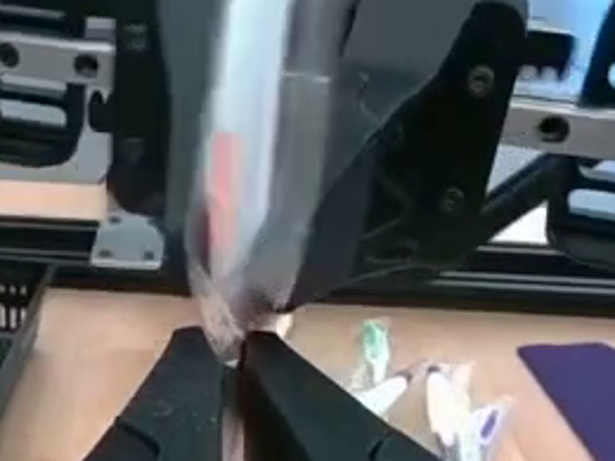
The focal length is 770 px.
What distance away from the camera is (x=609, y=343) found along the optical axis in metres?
0.540

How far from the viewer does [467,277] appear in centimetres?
56.3

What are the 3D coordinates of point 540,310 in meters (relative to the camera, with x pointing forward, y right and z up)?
(0.562, 0.155, -0.055)

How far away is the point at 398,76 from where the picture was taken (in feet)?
0.452

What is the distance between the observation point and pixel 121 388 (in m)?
0.434

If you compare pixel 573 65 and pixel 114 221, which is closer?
pixel 573 65

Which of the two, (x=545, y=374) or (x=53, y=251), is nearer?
(x=545, y=374)

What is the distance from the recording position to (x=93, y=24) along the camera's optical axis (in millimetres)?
177

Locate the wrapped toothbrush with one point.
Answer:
(223, 294)

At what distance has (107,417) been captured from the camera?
0.412 metres

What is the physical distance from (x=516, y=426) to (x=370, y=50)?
1.170ft

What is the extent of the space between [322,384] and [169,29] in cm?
8.2

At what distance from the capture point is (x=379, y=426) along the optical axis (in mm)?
78

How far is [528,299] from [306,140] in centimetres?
48.2

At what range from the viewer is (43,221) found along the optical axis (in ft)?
1.831

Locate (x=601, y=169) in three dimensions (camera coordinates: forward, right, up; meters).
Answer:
(0.184, 0.063, 0.014)

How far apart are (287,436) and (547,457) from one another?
388mm

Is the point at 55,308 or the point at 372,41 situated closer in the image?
the point at 372,41
